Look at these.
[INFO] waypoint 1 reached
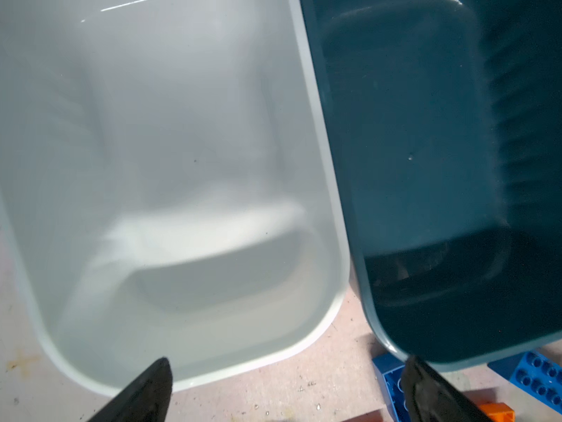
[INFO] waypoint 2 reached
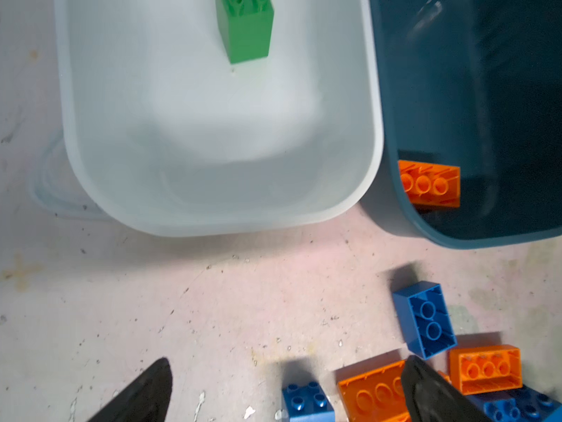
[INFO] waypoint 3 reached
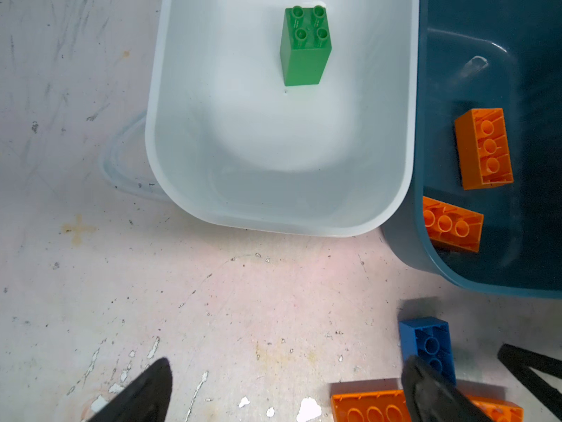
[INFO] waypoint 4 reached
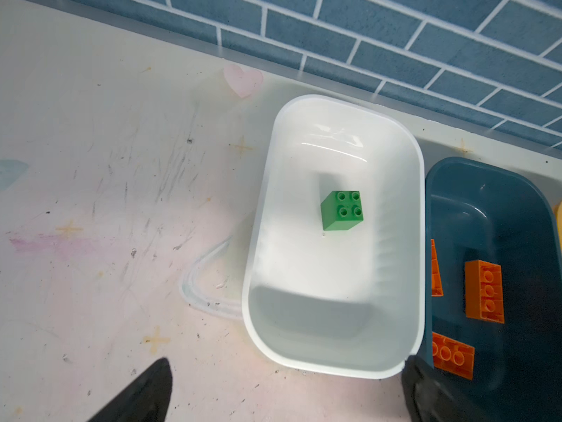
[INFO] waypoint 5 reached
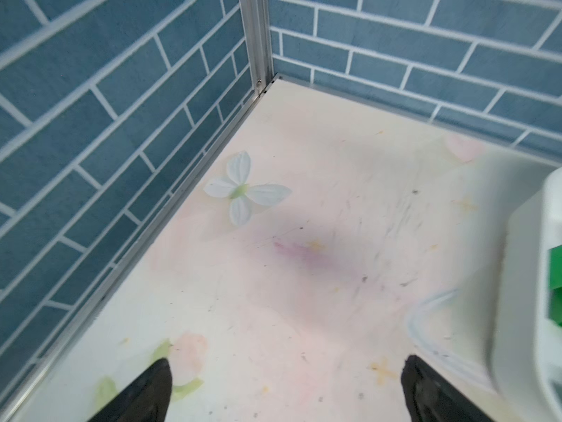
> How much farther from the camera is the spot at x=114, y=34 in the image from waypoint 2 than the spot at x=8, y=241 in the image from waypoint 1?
5.1 cm
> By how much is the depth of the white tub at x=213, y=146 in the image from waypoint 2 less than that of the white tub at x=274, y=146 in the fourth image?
4.1 cm
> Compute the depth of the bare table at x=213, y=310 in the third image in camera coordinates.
approx. 19.1 cm
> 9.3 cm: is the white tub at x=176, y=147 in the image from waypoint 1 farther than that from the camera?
yes
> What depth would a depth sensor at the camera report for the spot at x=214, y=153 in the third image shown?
approx. 20.9 cm
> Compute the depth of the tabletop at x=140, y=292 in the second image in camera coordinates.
approx. 17.2 cm
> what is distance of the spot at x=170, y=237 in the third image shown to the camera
approx. 19.7 cm
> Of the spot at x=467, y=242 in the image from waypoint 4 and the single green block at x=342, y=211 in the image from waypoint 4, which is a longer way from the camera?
the spot at x=467, y=242 in the image from waypoint 4
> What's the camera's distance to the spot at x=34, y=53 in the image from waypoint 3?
approx. 21.0 cm
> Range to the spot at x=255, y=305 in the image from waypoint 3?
approx. 19.5 cm
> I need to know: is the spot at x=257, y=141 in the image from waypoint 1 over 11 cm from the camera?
yes
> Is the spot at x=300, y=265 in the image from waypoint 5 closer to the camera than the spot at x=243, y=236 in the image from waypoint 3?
no
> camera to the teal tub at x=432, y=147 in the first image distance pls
approx. 19.2 cm
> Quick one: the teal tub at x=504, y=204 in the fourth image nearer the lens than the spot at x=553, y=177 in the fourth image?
yes
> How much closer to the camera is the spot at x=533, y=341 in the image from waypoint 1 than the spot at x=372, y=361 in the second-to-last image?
7.6 cm
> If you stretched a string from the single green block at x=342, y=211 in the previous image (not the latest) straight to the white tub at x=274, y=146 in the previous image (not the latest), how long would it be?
approx. 9.4 cm
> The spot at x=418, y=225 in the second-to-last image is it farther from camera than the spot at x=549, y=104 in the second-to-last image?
no
